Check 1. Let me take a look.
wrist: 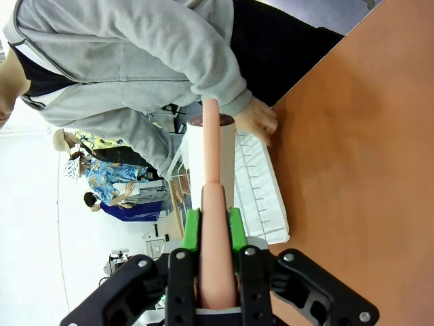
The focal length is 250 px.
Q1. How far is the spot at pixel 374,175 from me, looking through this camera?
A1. approximately 32.3 cm

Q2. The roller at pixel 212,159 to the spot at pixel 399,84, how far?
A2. approximately 30.9 cm

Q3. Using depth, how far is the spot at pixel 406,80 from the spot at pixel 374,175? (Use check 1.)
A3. approximately 15.3 cm

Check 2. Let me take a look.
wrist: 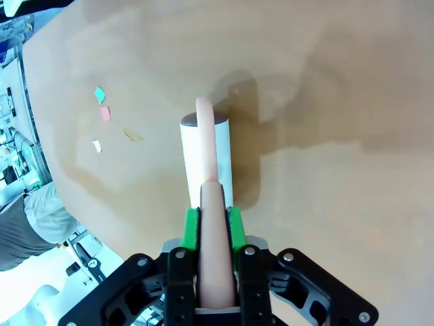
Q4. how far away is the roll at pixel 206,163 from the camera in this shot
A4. approximately 16.4 cm

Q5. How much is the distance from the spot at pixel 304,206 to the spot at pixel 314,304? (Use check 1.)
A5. approximately 40.8 cm

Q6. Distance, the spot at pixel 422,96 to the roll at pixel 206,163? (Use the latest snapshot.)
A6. approximately 16.0 cm

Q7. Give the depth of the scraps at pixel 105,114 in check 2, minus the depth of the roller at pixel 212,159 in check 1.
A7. 16.9 cm

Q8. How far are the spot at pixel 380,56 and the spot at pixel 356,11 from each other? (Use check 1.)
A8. approximately 102.1 cm

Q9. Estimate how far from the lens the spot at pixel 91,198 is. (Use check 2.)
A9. approximately 52.3 cm

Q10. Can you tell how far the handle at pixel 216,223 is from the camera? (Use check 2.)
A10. approximately 13.5 cm

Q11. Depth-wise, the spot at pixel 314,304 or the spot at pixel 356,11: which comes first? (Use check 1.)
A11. the spot at pixel 314,304

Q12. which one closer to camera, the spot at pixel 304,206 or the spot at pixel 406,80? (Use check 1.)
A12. the spot at pixel 406,80

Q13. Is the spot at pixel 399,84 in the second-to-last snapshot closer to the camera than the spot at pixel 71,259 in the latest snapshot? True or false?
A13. true

